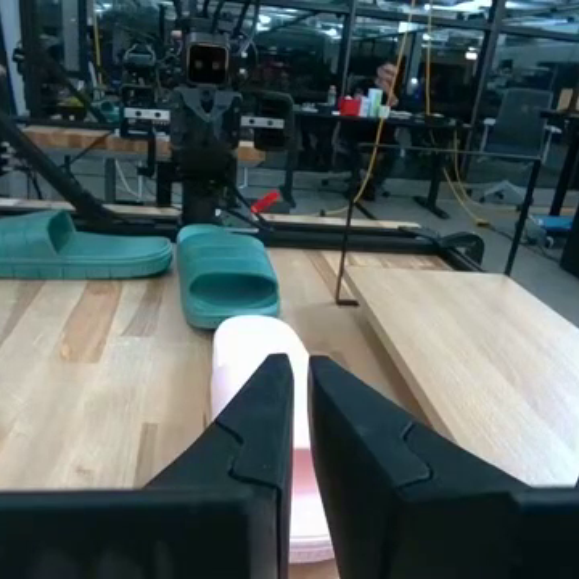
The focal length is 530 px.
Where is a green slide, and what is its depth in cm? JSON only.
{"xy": [29, 246], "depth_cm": 57.7}
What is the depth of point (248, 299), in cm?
53.7
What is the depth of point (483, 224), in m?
4.155
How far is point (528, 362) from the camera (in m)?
0.416
